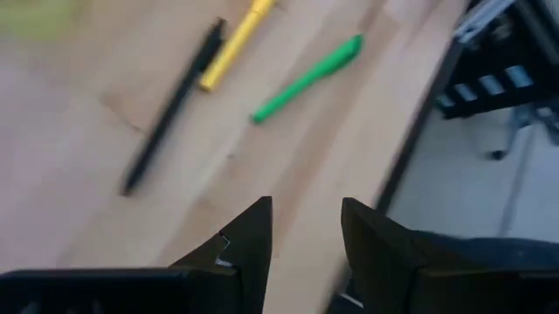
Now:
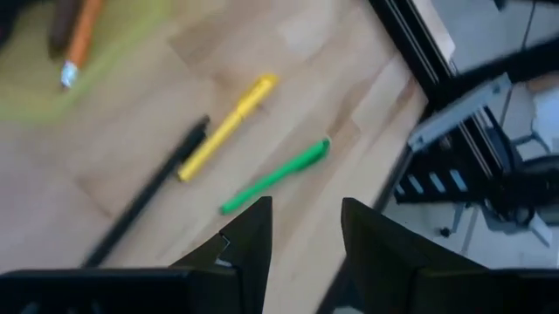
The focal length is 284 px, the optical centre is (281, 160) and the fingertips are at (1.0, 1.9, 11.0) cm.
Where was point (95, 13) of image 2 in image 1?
out of view
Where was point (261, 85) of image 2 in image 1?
out of view
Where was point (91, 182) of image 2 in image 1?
[114, 99]
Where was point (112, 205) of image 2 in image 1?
[140, 120]
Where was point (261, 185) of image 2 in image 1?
[291, 92]
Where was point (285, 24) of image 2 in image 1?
out of view
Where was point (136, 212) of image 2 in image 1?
[163, 128]
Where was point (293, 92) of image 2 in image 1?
out of view
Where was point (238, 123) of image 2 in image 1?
[256, 25]
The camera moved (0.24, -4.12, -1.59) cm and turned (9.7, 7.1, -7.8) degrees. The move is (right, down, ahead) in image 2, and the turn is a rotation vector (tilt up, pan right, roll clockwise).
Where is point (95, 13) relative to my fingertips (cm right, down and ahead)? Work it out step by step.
In image 1: out of view, so can't triangulate
Depth by eye: about 19.8 cm
Right of the camera: about -13.2 cm
Down from the camera: about -10.4 cm
From the fingertips = (right, down, depth) - fingertips = (-13.2, -10.4, 19.8) - (1.0, 1.9, 11.0) = (-14.2, -12.3, 8.8) cm
Between the fingers? no
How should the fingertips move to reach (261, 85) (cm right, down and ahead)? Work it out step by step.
In image 1: out of view, so can't triangulate
Depth by eye: about 26.9 cm
Right of the camera = (x - centre x) * depth / focal length = (261 - 281) * 26.9 / 284 = -1.9 cm
Down from the camera = (y - centre y) * depth / focal length = (85 - 160) * 26.9 / 284 = -7.1 cm
From the fingertips = (right, down, depth) - fingertips = (-1.9, -7.1, 26.9) - (1.0, 1.9, 11.0) = (-2.9, -9.0, 15.9) cm
Between the fingers? no
